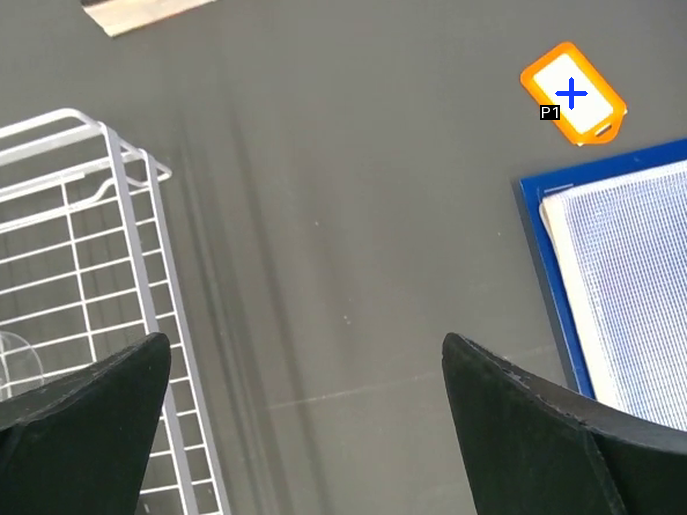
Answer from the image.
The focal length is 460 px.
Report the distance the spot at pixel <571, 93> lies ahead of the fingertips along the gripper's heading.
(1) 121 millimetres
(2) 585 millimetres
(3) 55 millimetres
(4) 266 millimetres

4

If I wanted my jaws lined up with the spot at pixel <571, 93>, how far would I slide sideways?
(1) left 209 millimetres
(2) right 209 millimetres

2

